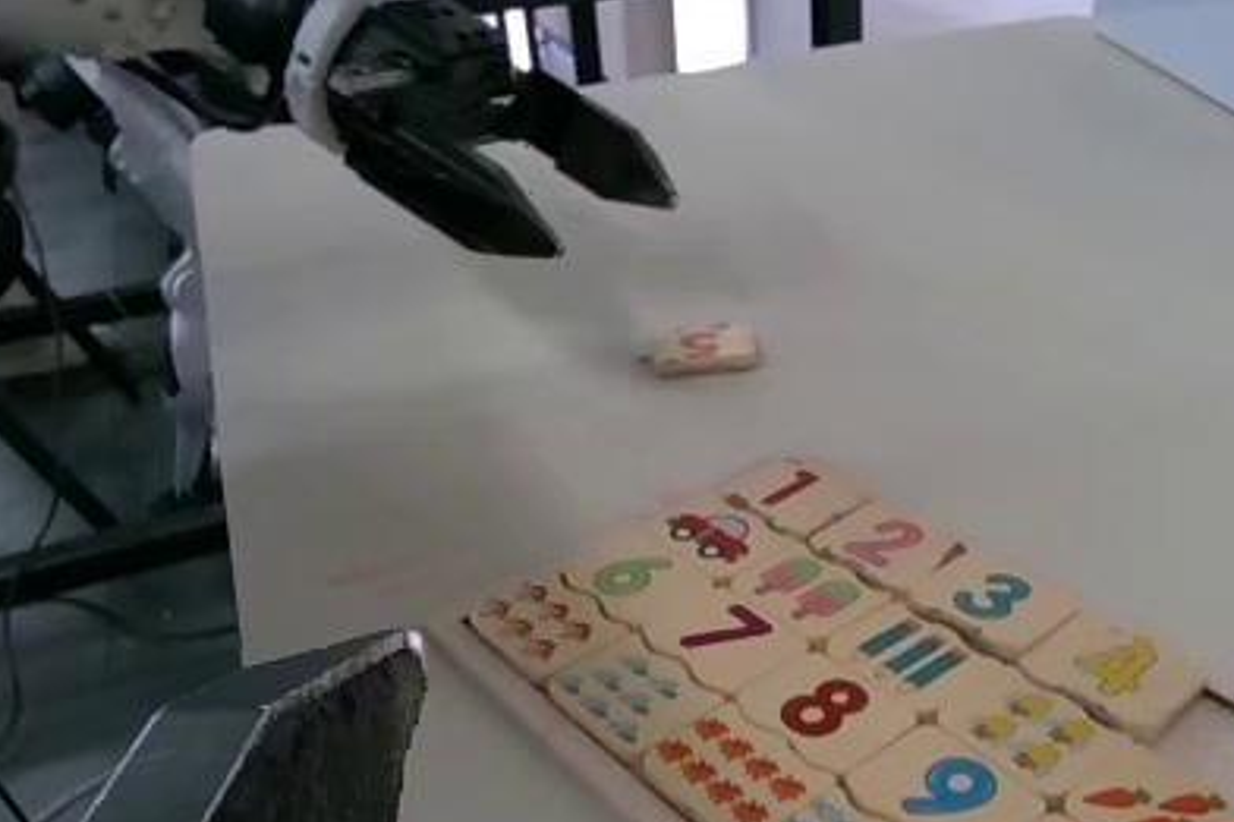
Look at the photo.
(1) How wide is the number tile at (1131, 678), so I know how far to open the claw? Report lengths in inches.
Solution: Roughly 1.4 inches
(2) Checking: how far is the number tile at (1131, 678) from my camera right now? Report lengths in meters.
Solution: Roughly 0.279 meters
